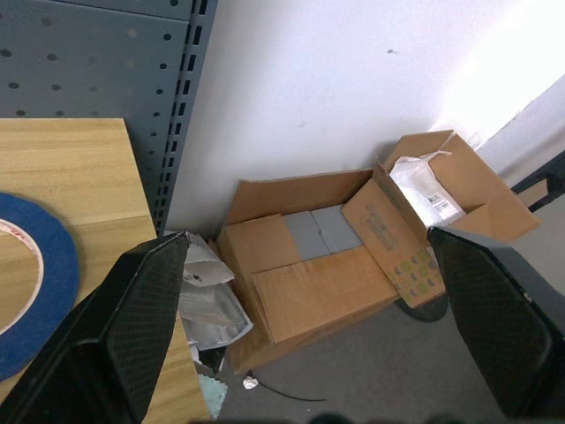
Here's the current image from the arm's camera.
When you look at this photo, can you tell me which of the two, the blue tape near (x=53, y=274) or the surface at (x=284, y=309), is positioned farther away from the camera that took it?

I'd go with the surface at (x=284, y=309).

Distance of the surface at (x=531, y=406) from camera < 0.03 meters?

No.

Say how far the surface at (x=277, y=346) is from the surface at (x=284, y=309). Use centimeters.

Around 8.4 centimeters, point to point.

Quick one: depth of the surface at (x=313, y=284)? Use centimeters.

Roughly 84.5 centimeters.

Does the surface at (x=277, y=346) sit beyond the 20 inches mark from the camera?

Yes.

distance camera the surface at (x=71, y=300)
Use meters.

About 0.233 meters from the camera.

